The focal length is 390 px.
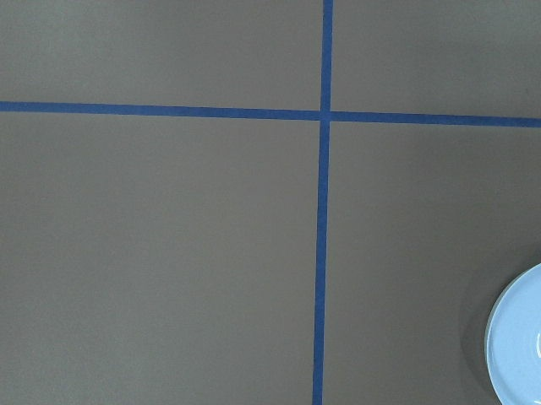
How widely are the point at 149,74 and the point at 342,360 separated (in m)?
0.349

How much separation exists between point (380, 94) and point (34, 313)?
41.5 centimetres

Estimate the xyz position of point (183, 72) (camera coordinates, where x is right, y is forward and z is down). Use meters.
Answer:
(-0.088, 0.397, -0.133)

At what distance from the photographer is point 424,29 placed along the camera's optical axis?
0.396 metres

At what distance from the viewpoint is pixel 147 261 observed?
39.6cm

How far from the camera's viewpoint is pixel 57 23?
0.397 metres

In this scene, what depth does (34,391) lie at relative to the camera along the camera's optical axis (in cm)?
39.6

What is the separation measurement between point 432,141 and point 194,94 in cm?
24.4

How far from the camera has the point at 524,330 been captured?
0.388m

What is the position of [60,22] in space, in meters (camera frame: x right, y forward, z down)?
(-0.213, 0.397, -0.185)

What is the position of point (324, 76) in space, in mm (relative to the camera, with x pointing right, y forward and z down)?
(54, 396, -129)

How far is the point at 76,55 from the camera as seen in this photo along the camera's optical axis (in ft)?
1.302

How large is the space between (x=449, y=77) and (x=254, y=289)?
291mm

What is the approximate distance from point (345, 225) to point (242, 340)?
0.510 ft

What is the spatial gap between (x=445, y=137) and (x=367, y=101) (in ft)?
0.287

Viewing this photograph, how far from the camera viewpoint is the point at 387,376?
39.5 cm

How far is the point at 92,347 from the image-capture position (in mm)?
396

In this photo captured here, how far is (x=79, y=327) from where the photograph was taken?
1.298 feet
